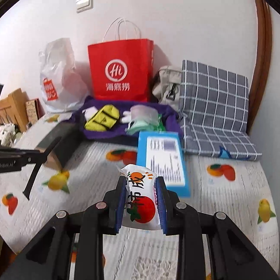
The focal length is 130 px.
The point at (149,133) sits 0.291m from the camera.
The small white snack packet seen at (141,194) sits 0.108m from the camera.
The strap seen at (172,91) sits 0.441m from the camera.
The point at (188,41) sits 0.404m from the camera.
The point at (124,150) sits 0.336m from the camera.
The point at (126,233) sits 0.179m from the camera.
